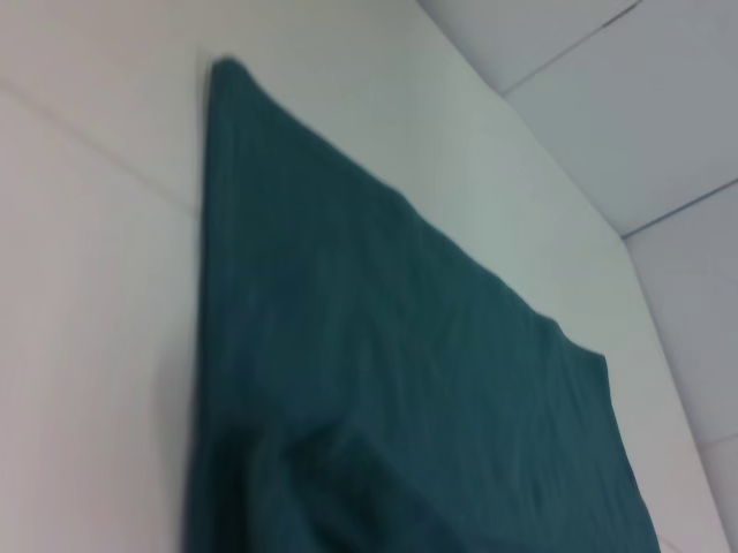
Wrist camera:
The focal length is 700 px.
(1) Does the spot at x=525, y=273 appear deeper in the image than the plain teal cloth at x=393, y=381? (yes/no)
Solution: yes
